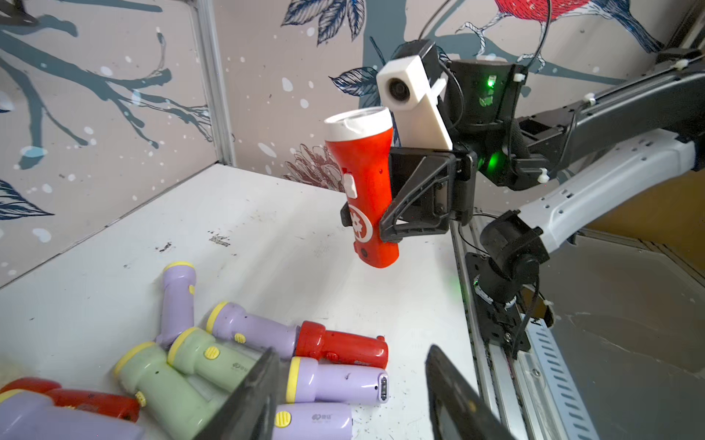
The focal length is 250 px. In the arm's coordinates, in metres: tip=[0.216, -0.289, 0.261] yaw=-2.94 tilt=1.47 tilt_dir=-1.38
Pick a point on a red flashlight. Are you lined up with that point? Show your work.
Red flashlight: at (358, 130)
Where the gripper would land if lowered vertically: below the image
Gap right in the image ≈ 0.001 m
Gap up in the image ≈ 0.103 m
Image right, in the arm's axes = (cos(yaw), sin(yaw)) = (cos(-2.94), sin(-2.94)) = (-0.980, -0.200)
Image up, in the arm's axes = (-sin(yaw), cos(yaw)) = (0.200, -0.980)
Move = gap right · image right + gap up · image up = 0.001 · (-0.980, -0.200) + 0.103 · (0.200, -0.980) = (0.020, -0.101) m
New position = tip + move = (0.216, -0.289) + (0.020, -0.101) = (0.236, -0.390) m
Length of the move = √(0.020² + (-0.101)²) = 0.103 m
Lined up (within 0.02 m)? 0.103 ≥ 0.02, so no
